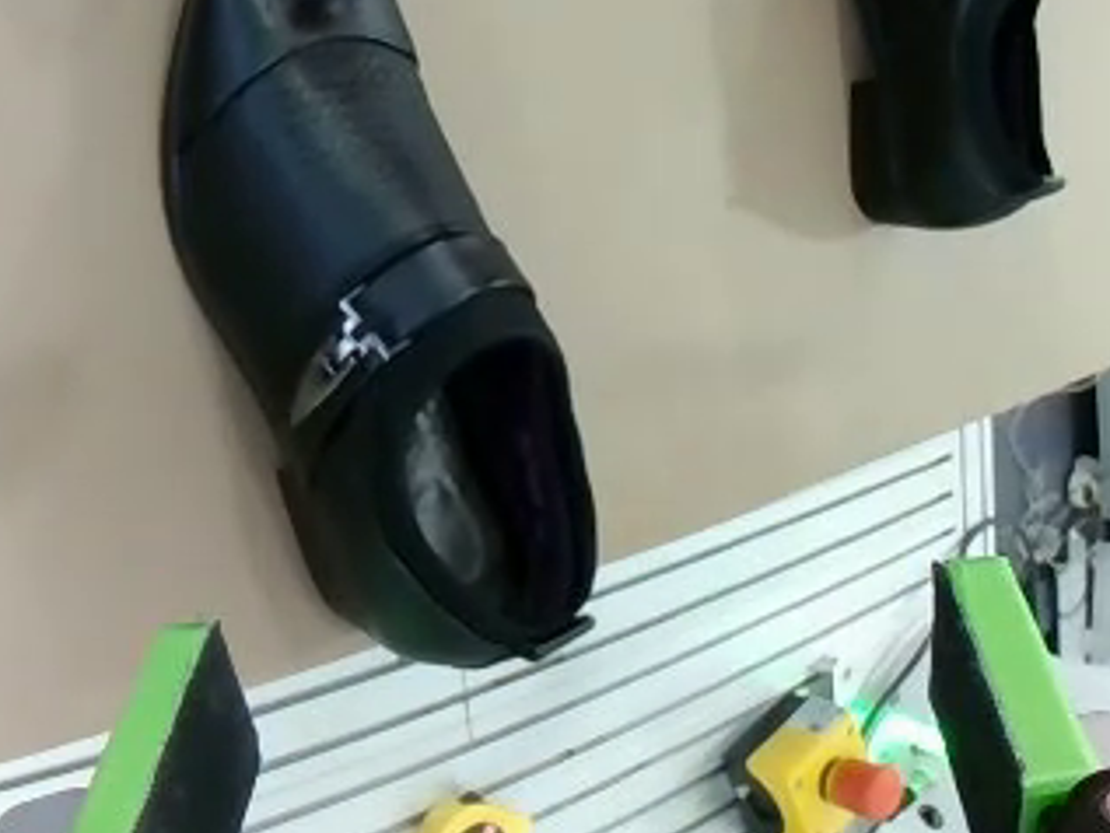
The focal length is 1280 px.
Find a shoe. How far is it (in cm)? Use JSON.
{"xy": [390, 341], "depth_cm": 36.9}
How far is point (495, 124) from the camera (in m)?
0.498
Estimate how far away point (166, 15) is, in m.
0.405
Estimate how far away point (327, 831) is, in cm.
60.2
